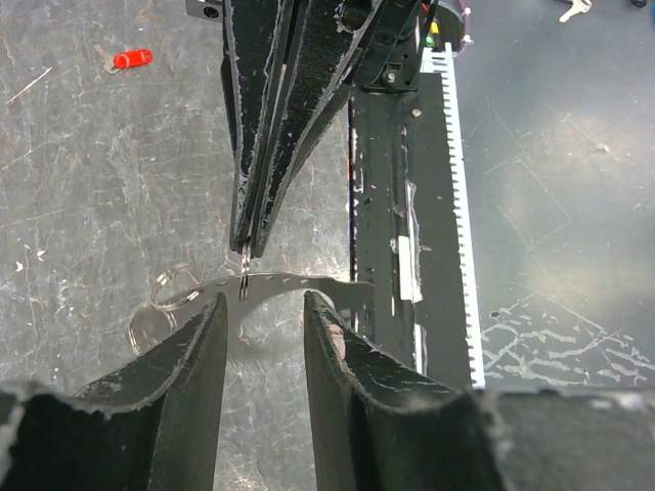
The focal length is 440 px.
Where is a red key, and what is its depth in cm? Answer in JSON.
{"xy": [139, 56], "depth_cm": 54.7}
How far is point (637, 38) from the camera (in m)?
0.567
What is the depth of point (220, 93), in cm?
53.3
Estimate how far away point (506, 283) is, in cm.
46.2
